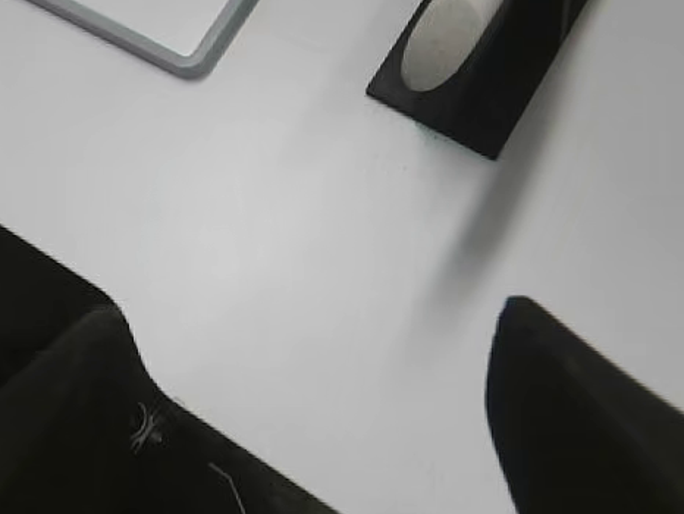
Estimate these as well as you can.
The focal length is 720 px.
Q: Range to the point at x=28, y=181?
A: Somewhere near 0.38 meters.
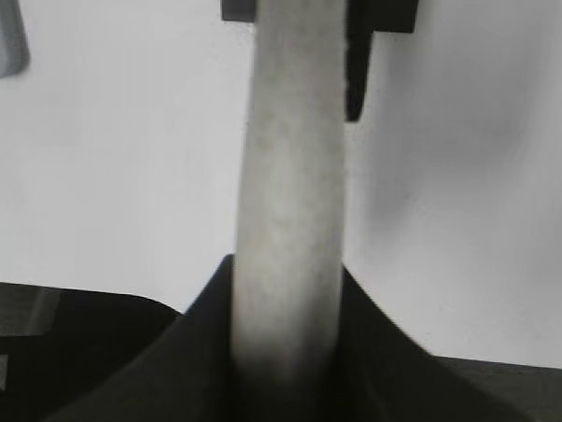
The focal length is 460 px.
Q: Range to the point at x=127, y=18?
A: Somewhere near 0.19 meters.
